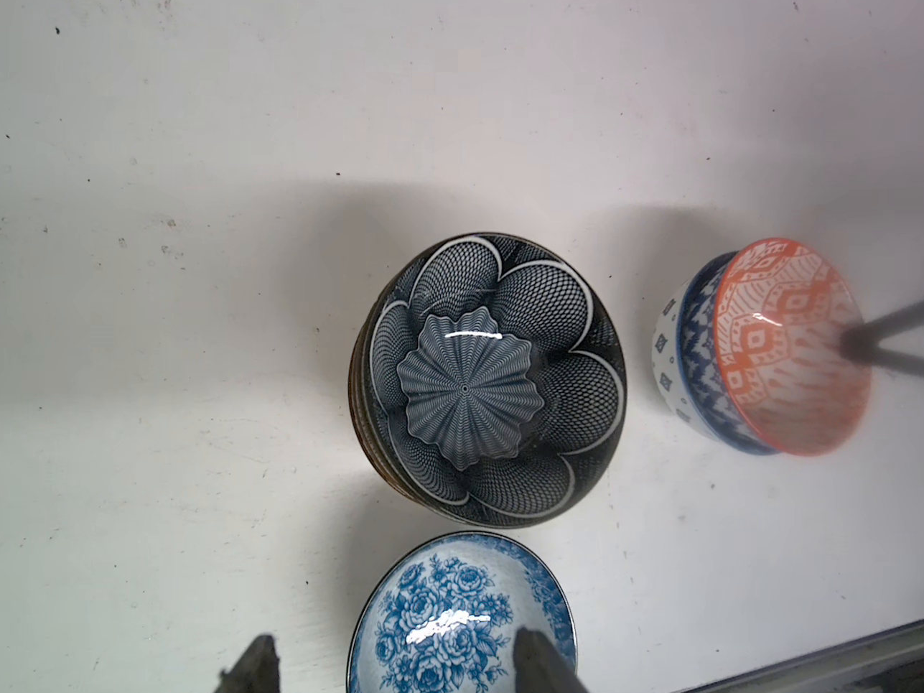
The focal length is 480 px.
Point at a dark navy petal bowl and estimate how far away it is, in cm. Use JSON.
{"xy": [490, 382], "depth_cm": 24.1}
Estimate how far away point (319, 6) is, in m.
0.306
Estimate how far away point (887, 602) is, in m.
0.377
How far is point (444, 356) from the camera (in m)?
0.237
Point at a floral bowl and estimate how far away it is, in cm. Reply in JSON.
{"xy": [440, 653], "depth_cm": 27.7}
